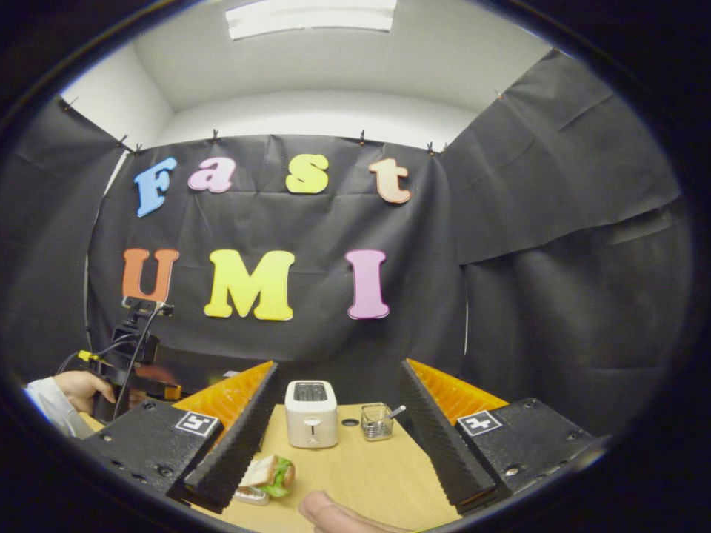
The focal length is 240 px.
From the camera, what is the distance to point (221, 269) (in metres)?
0.844

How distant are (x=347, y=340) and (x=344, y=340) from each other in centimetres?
1.5

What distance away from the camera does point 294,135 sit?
1079mm

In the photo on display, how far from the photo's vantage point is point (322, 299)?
89.6 cm

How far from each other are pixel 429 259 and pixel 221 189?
100.4 cm

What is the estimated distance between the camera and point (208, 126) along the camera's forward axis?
39.56 inches

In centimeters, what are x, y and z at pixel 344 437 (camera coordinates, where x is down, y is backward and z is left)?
(55.6, -51.7, 1.6)

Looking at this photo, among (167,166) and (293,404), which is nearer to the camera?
(293,404)

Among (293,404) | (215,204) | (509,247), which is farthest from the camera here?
(215,204)

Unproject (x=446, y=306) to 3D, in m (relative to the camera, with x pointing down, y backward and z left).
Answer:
(0.192, -0.955, -0.395)

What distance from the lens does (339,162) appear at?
1.087m

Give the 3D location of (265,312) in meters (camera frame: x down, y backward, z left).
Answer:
(0.200, -0.844, 0.339)

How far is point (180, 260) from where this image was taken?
0.799 metres

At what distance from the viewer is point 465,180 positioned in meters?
0.948

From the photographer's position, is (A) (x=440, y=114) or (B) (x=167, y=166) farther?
(A) (x=440, y=114)

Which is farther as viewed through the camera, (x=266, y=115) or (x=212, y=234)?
(x=266, y=115)

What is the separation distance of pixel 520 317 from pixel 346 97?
5.819 ft

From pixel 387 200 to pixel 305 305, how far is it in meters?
0.631

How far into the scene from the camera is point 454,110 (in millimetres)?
1393

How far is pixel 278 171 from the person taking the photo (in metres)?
1.012

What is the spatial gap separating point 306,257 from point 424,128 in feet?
3.992

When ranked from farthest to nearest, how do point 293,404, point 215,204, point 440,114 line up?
point 440,114 → point 215,204 → point 293,404

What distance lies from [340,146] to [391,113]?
56.8cm
